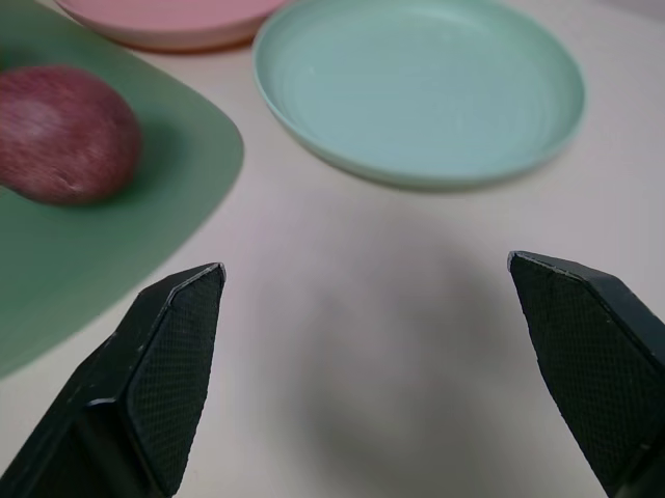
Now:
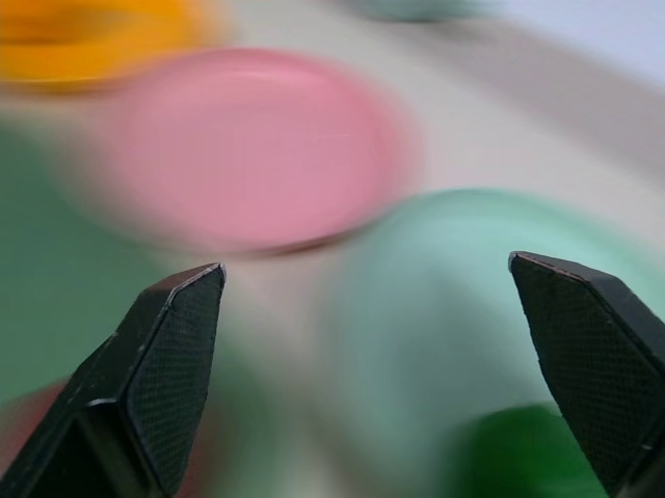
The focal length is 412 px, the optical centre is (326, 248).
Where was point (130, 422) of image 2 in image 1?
on the gripper
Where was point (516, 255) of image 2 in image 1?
on the gripper
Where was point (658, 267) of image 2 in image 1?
[499, 48]
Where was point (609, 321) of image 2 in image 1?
on the gripper
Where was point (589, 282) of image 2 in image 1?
on the gripper
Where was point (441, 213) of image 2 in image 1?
[319, 31]
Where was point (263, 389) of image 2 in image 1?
[178, 146]
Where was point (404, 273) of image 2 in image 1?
[288, 69]
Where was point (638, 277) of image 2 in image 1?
[483, 57]
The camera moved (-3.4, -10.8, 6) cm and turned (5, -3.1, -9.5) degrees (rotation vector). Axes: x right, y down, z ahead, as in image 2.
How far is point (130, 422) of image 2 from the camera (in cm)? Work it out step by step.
Same point in image 1: it moves with the camera, so can't triangulate
Estimated depth ≈ 5.8 cm
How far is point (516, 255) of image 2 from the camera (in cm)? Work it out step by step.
Same point in image 1: it moves with the camera, so can't triangulate
Estimated depth ≈ 9.9 cm
